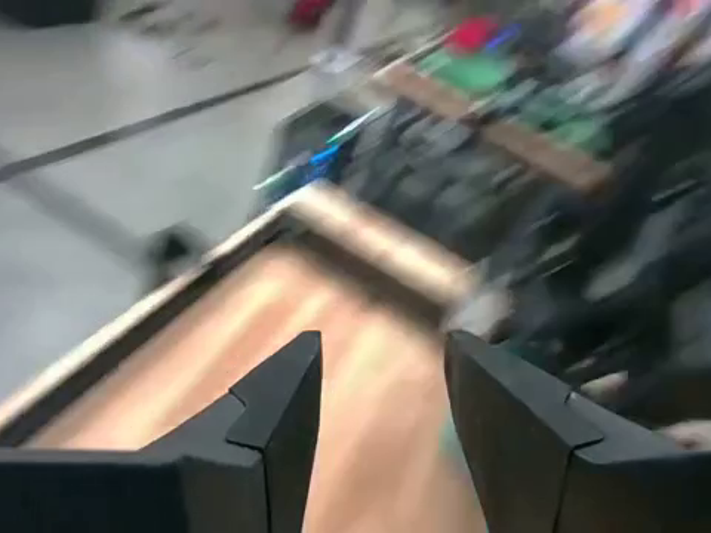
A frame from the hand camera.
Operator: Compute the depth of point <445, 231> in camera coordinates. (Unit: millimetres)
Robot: 2342 mm
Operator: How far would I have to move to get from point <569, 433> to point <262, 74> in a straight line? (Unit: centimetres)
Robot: 373.5 cm
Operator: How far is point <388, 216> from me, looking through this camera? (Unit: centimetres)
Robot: 223.1 cm
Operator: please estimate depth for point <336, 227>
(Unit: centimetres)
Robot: 78.0 cm
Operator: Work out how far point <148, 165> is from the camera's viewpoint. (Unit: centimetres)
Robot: 220.4 cm
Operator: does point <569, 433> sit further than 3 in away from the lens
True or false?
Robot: false
